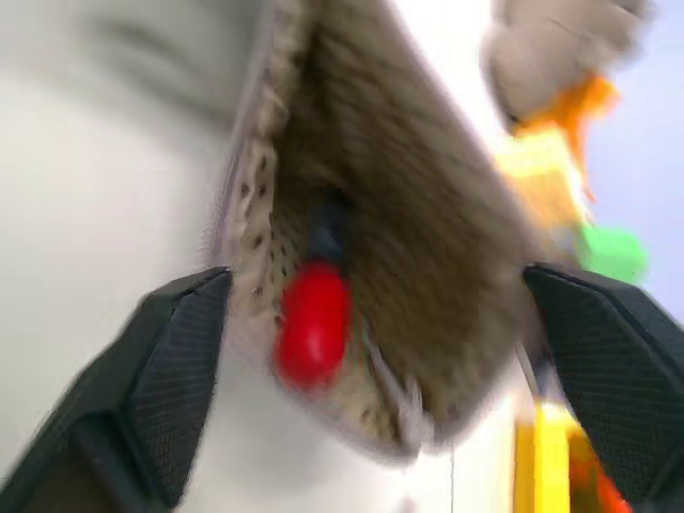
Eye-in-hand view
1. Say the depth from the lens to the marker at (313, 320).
11.0cm.
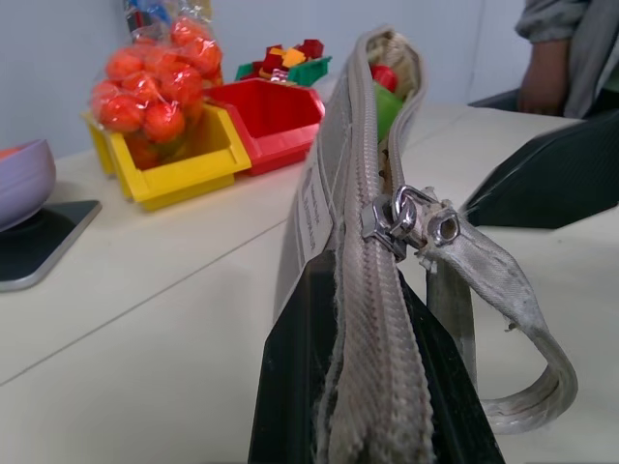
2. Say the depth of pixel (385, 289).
6.6cm.
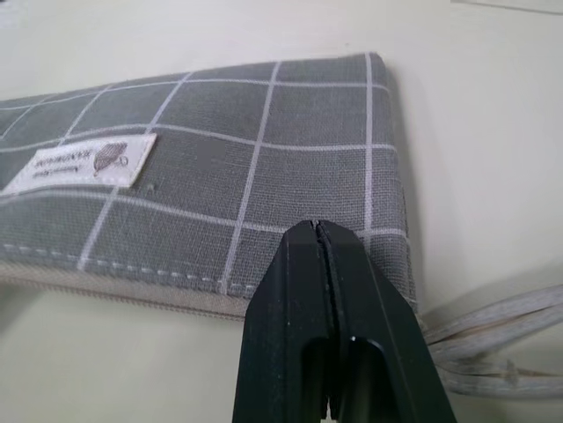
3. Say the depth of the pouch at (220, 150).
12.1cm.
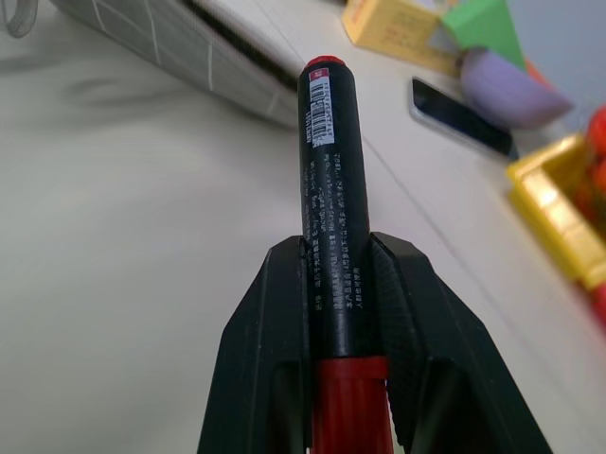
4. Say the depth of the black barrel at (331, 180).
9.4cm.
